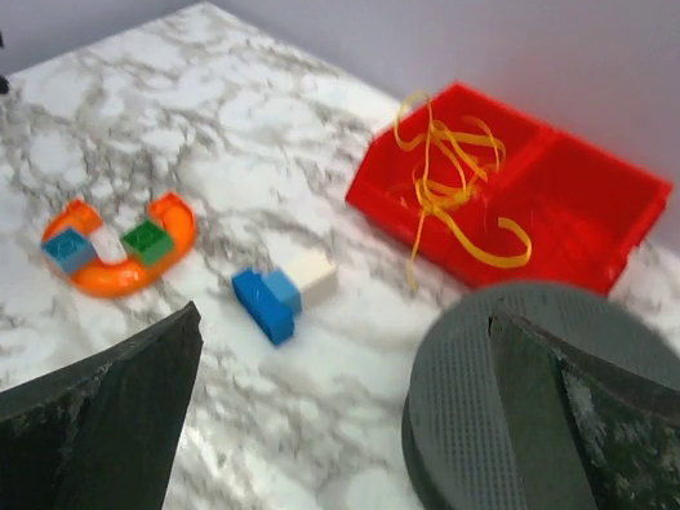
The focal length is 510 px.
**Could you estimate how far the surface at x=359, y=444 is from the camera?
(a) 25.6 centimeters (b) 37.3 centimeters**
b

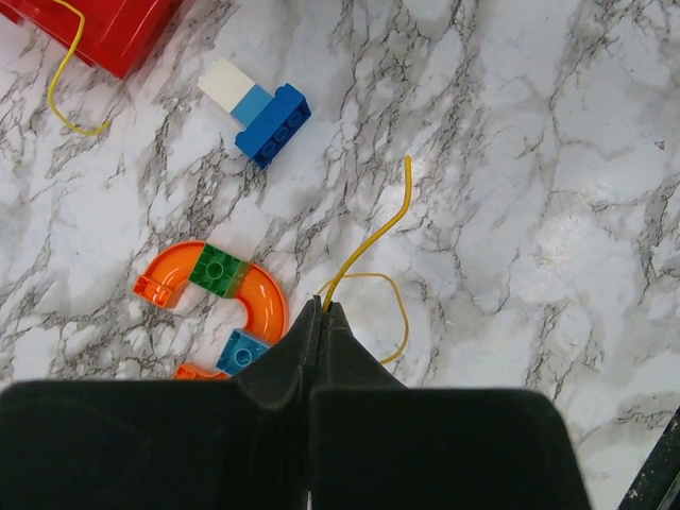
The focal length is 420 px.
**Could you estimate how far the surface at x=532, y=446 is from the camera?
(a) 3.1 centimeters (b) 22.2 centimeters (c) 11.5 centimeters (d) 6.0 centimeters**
a

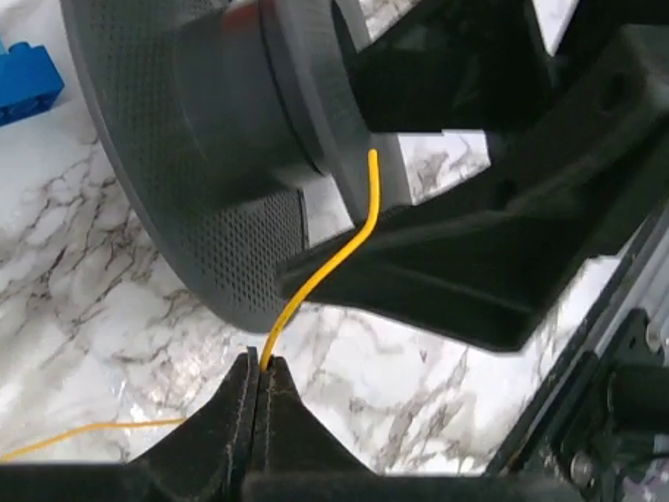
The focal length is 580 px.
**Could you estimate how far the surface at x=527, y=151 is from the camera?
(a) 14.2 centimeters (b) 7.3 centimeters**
a

